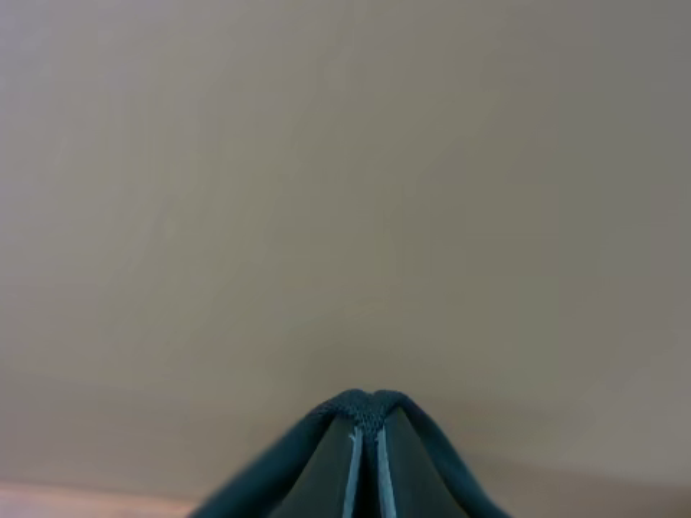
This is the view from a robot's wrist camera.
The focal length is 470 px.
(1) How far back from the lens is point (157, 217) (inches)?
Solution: Maybe 13.8 in.
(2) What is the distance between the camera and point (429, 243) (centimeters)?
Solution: Roughly 37.4 cm from the viewpoint.
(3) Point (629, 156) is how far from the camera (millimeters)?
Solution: It's roughly 335 mm from the lens.
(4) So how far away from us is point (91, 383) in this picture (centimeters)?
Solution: 44.5 cm, roughly.
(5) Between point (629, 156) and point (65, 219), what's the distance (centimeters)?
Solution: 41.7 cm or so.
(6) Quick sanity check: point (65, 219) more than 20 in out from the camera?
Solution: nope
